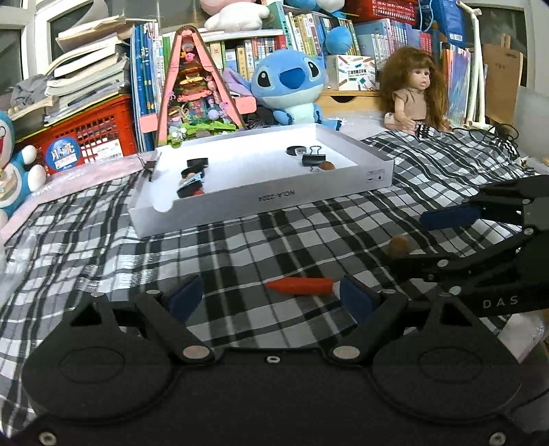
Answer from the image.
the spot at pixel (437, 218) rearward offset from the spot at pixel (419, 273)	3.6cm
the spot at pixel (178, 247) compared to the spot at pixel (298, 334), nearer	the spot at pixel (298, 334)
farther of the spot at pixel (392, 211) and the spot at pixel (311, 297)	the spot at pixel (392, 211)
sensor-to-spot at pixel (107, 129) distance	43.9cm
